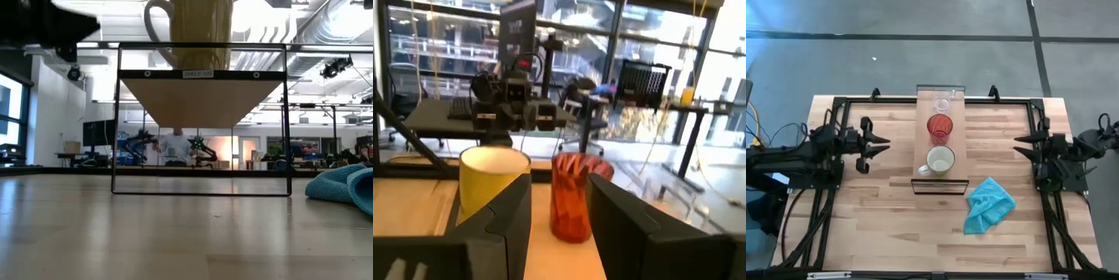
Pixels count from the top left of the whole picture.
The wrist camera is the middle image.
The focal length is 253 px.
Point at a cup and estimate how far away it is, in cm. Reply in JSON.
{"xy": [578, 194], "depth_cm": 34.8}
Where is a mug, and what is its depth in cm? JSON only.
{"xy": [491, 183], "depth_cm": 29.5}
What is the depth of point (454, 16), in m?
3.785
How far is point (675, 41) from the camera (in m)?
4.571
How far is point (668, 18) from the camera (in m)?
4.439
